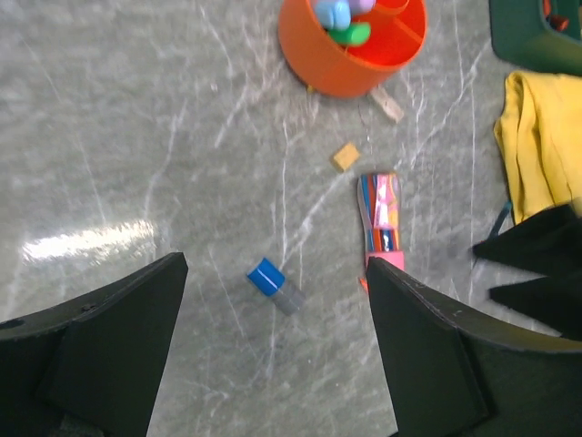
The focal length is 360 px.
<question>Need to know if the spot at pixel (251,421) is further from the camera than the spot at pixel (344,120).</question>
<answer>Nope.</answer>
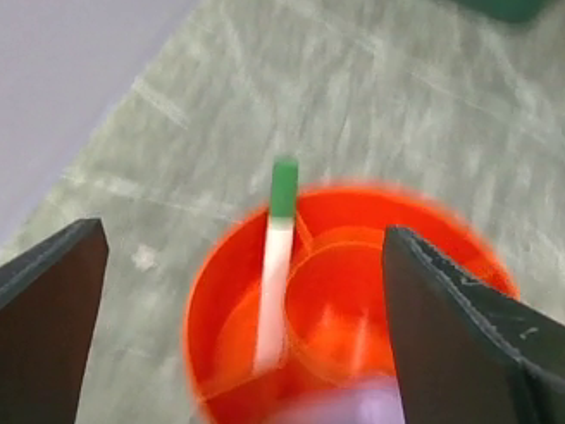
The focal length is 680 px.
<question>Need to know if the spot at pixel (300,54) is further from the camera than the spot at pixel (119,242).</question>
<answer>Yep.</answer>
